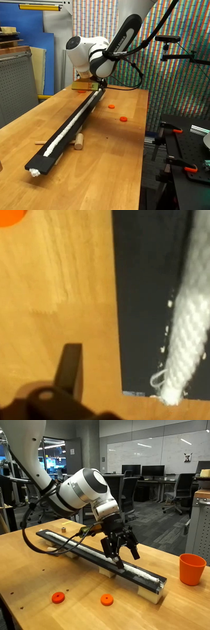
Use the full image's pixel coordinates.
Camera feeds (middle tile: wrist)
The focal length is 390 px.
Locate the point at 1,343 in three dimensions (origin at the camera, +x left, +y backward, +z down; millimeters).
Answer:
(95, -358, 26)

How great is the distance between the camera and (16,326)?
1.072ft

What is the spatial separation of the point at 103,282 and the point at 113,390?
0.201 m

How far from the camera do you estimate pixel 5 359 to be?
1.270 ft

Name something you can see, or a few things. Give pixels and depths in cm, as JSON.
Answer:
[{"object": "channel", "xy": [189, 220], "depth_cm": 12.2}]

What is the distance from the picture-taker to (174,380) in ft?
0.713

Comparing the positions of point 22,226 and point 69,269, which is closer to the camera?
point 22,226

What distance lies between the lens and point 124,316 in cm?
17.9

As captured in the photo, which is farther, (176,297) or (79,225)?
(79,225)

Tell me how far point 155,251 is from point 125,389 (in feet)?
0.460

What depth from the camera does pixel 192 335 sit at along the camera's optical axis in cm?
17.3

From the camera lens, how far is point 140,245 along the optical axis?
136mm

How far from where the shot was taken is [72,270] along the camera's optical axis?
25.3cm

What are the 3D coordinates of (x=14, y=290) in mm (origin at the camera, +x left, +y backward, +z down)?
(65, -280, -18)

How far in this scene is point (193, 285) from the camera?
14.7 centimetres

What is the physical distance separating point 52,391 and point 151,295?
0.214ft

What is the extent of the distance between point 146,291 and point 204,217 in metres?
0.047

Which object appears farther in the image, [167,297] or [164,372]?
[164,372]
